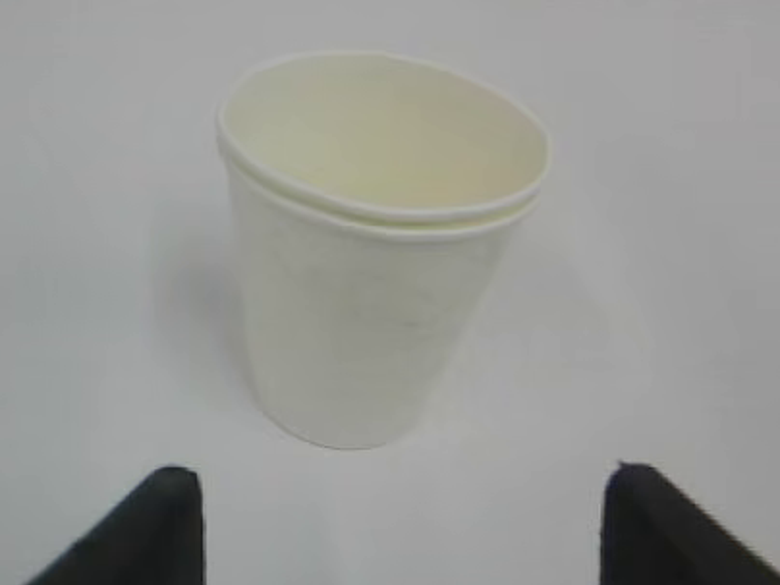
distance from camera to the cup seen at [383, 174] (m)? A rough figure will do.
Approximately 0.26 m

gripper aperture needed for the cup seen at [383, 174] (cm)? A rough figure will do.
Approximately 7 cm

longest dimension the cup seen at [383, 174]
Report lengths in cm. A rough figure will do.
Approximately 9 cm

